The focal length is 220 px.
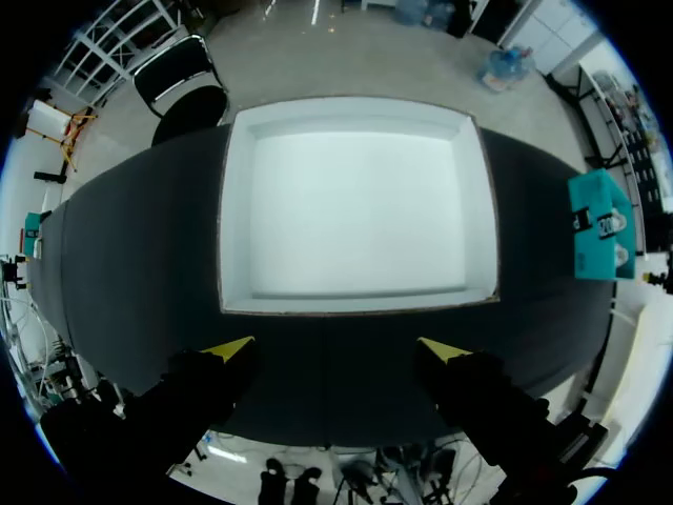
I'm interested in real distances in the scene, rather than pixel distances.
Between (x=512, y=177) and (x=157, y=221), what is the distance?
0.771 metres

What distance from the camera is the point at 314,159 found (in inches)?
13.77

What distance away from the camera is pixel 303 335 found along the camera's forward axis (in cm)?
35.1

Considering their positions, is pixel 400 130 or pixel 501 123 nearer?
pixel 400 130

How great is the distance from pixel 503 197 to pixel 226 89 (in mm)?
779

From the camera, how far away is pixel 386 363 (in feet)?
1.148

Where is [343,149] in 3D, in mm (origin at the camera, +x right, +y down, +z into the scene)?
(10, -185, 349)

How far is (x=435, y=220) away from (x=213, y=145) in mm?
443

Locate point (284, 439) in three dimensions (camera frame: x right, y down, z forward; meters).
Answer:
(-0.114, 0.388, 0.350)

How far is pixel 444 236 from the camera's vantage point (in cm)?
34.8

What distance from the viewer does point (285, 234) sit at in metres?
0.350

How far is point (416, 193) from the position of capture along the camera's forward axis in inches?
13.74

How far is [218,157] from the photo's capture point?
352mm

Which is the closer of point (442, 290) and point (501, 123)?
point (442, 290)

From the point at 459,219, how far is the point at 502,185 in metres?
0.150

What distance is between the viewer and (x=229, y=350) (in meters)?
0.080

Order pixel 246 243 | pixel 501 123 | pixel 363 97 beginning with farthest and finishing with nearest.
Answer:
pixel 501 123, pixel 246 243, pixel 363 97
